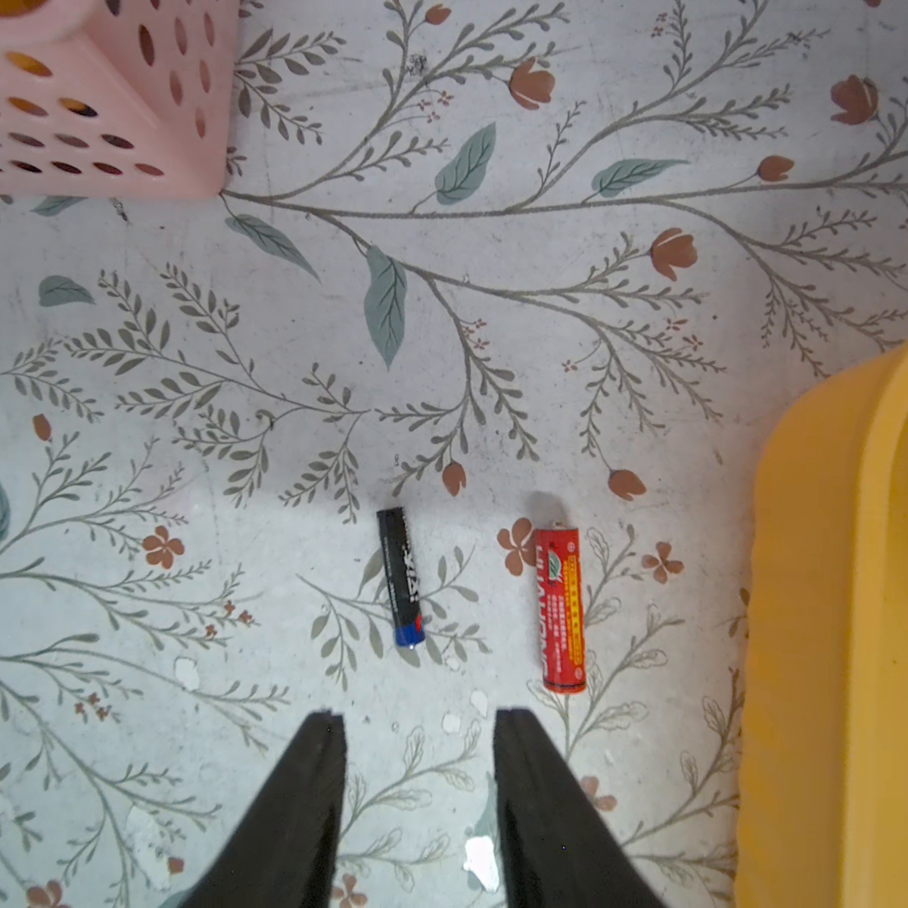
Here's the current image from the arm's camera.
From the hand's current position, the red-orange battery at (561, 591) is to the right.
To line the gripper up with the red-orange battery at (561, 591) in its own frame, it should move 1.6 in right and 0.9 in down.
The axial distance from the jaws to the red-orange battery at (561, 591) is 2.4 in.
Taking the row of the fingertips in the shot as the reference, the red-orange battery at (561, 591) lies above it.
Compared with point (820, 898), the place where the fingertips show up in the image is higher.
